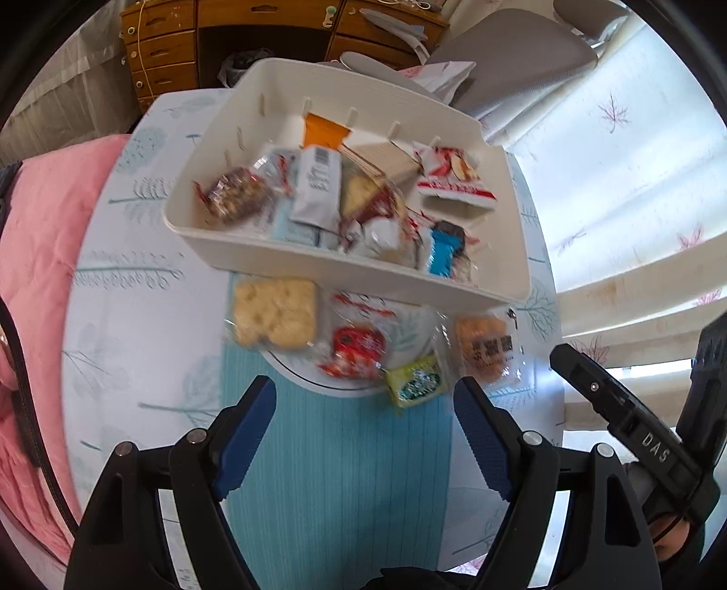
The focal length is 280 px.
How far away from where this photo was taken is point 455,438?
0.899ft

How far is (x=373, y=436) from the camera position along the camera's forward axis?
25.0 cm

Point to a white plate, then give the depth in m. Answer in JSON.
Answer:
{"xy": [346, 390], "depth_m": 0.253}

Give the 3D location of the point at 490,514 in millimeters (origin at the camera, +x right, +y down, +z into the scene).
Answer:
(168, 271, 263)

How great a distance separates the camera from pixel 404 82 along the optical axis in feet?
1.119

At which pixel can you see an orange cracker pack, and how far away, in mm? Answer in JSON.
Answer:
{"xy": [486, 347], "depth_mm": 260}

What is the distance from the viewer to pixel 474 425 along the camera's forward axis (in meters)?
0.091

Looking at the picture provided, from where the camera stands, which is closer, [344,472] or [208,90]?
[344,472]

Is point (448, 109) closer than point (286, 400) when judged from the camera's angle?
No

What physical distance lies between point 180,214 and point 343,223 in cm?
13.8

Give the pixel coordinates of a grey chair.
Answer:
(509, 63)

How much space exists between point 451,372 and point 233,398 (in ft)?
0.678

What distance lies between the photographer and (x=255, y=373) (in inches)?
9.15

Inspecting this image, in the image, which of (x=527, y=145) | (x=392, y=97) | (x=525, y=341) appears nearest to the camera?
(x=392, y=97)

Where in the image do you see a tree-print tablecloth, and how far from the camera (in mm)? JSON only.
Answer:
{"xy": [131, 317], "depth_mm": 204}

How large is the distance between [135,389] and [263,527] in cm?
17.9

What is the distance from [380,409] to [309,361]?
83mm

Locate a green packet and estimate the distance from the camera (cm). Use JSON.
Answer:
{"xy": [415, 381], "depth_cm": 25.2}

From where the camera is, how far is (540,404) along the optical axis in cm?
32.3

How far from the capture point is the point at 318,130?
248 millimetres

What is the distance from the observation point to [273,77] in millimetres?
242

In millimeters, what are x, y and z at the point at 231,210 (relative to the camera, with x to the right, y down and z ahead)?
(-111, -82, 210)

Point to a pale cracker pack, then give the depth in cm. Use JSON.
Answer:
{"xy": [275, 313], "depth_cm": 21.9}
